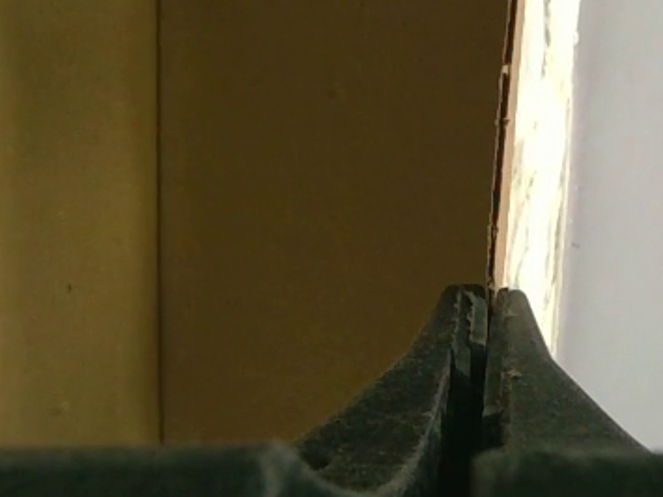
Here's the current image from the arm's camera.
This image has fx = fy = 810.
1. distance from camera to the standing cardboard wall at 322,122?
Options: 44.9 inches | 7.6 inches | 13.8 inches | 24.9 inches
7.6 inches
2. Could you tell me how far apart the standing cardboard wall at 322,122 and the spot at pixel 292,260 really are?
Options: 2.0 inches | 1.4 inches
1.4 inches
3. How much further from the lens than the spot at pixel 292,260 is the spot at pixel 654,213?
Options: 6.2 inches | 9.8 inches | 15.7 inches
15.7 inches
